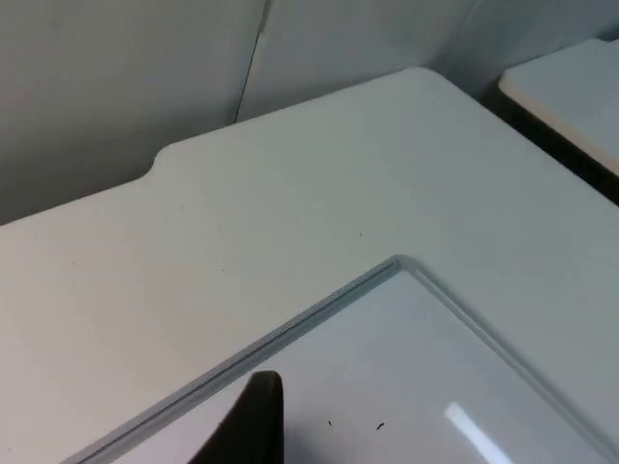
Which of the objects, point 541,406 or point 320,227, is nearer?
point 541,406

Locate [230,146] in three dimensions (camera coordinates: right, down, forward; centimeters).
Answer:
(-8.7, -10.3, 63.4)

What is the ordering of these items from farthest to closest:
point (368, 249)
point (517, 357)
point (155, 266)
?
1. point (368, 249)
2. point (517, 357)
3. point (155, 266)

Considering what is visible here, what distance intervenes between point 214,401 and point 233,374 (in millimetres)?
27

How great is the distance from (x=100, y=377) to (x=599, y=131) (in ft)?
2.725

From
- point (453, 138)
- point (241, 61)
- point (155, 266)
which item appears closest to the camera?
point (155, 266)

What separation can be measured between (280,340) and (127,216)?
179 mm

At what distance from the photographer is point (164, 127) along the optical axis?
2.027ft

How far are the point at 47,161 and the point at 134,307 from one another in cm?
18.1

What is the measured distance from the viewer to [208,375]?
43.4 centimetres

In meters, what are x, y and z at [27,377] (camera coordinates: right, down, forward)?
(-0.190, 0.090, 0.399)

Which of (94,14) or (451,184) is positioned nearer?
(94,14)

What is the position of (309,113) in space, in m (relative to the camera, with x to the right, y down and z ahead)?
(-0.003, -0.157, 0.722)

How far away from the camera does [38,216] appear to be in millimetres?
498

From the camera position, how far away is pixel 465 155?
2.477ft

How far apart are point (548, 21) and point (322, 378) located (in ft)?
2.765

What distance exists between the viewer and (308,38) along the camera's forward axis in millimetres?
677

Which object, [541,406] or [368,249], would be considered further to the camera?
[368,249]

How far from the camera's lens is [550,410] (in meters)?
0.502

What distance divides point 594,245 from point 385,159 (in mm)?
262

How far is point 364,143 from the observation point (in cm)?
71.0

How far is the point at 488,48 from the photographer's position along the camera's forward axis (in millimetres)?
963

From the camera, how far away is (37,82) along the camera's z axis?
481 millimetres
